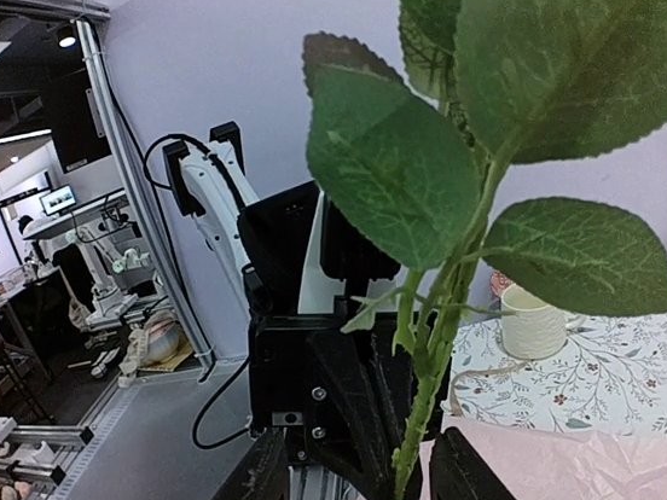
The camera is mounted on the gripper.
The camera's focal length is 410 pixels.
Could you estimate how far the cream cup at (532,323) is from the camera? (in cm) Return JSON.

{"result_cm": 51.6}

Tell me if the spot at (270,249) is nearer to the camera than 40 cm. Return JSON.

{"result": true}

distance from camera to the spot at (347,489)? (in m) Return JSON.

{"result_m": 0.430}

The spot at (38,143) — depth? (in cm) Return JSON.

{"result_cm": 362.7}

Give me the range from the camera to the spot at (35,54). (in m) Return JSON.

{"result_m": 3.275}

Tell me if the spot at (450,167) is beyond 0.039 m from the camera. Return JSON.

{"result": true}

